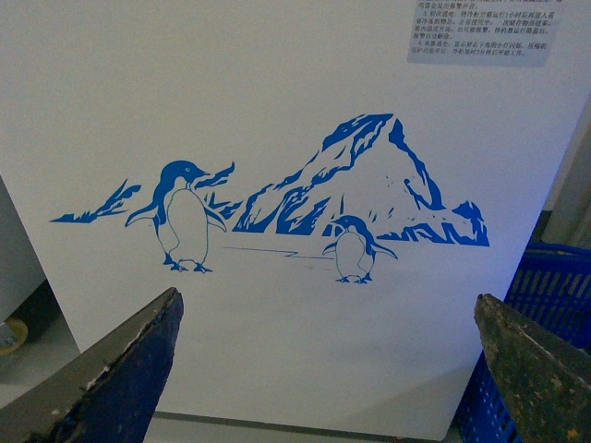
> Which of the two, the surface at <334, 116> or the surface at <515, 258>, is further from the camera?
surface at <515, 258>
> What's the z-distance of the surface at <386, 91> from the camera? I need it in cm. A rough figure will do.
30
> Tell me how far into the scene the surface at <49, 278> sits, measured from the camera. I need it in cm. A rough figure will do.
44
